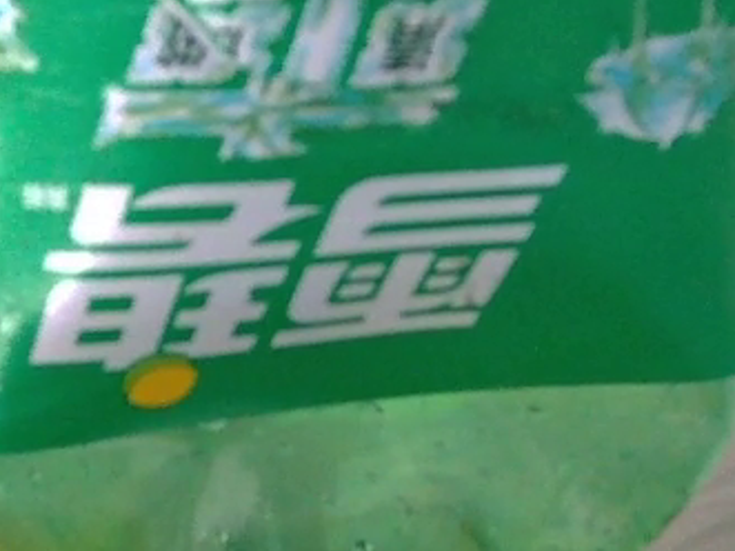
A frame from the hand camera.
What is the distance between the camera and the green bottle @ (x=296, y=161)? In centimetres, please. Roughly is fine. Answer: Roughly 5 centimetres.
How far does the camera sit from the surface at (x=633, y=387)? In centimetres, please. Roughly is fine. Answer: Roughly 6 centimetres.
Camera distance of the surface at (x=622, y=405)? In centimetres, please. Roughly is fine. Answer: Roughly 6 centimetres.
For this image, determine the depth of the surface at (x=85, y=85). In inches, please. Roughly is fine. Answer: Roughly 2 inches.
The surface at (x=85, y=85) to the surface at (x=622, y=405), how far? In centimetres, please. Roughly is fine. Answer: Roughly 4 centimetres.
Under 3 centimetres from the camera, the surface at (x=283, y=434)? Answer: No.
